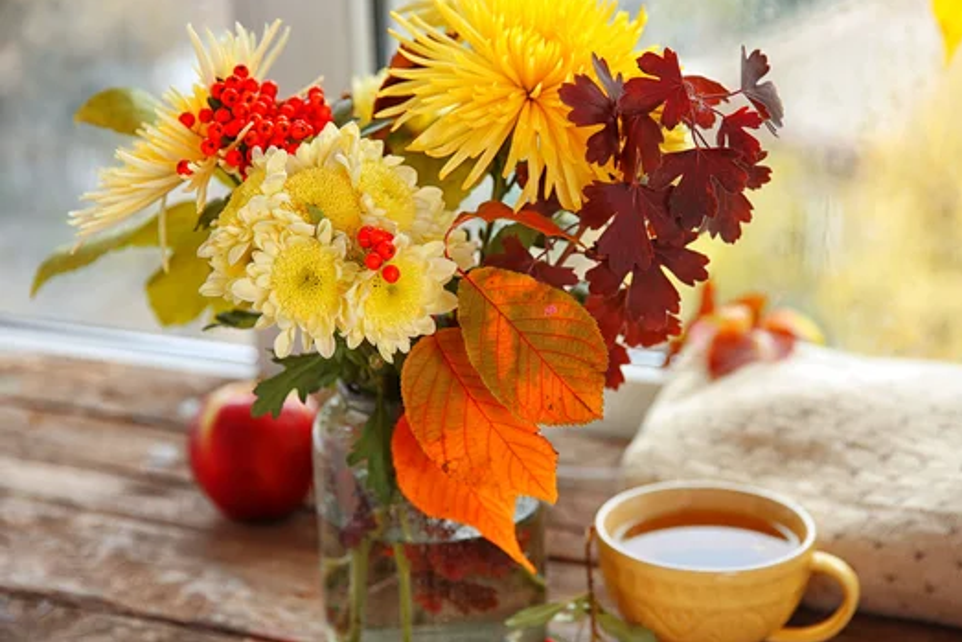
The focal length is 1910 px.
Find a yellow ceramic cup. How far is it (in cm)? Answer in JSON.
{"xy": [718, 593], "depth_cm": 85.4}
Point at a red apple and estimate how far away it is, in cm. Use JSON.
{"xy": [251, 455], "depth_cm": 104.7}
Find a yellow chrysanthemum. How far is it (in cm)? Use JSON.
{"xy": [173, 137], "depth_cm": 77.7}
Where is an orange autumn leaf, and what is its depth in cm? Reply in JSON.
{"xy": [471, 424], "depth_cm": 75.8}
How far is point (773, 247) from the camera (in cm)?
119.8
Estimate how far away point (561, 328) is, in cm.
74.9
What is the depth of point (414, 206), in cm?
74.6
